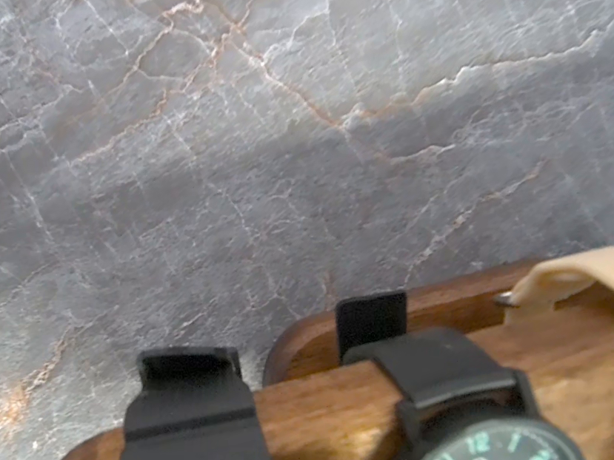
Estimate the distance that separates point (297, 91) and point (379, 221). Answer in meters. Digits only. 0.053
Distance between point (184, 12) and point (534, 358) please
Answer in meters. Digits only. 0.149
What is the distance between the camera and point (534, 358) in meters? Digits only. 0.108
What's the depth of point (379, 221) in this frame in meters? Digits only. 0.192
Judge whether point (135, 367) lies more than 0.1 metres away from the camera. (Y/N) Y
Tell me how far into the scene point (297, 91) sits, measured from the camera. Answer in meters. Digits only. 0.188
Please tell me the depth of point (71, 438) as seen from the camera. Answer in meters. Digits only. 0.164
